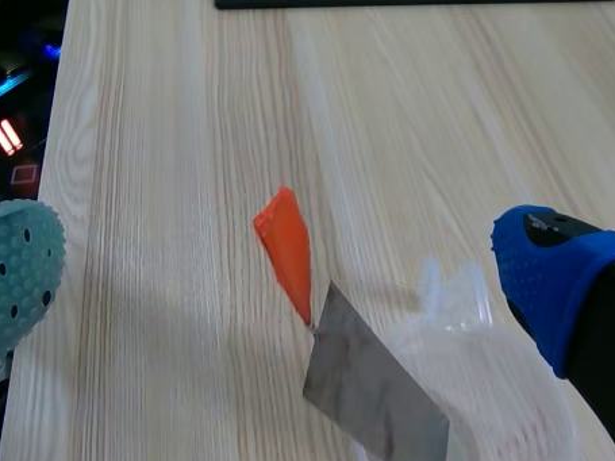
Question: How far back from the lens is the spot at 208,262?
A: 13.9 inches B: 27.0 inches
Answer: A: 13.9 inches

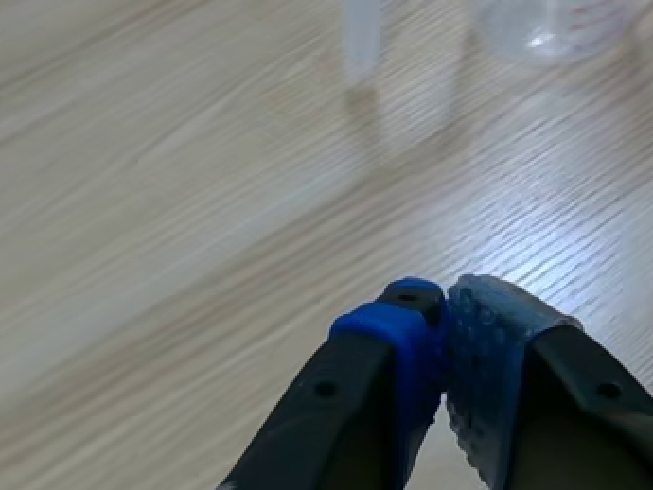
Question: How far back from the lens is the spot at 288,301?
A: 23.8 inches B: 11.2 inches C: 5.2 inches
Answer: B: 11.2 inches

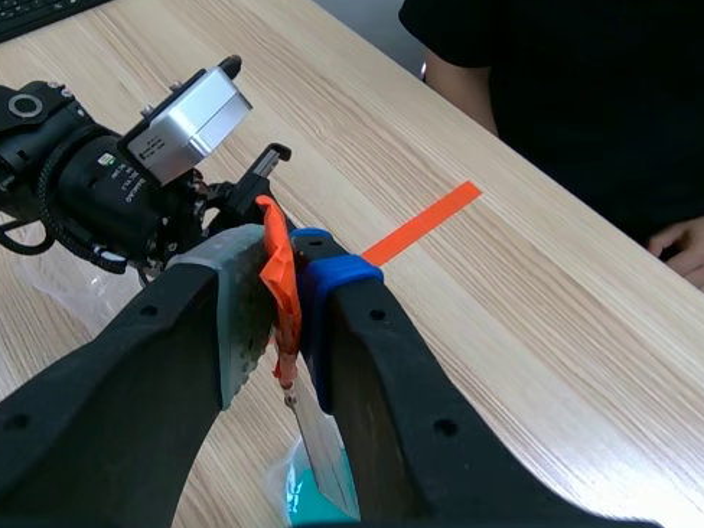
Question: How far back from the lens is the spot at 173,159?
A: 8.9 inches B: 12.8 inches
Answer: A: 8.9 inches

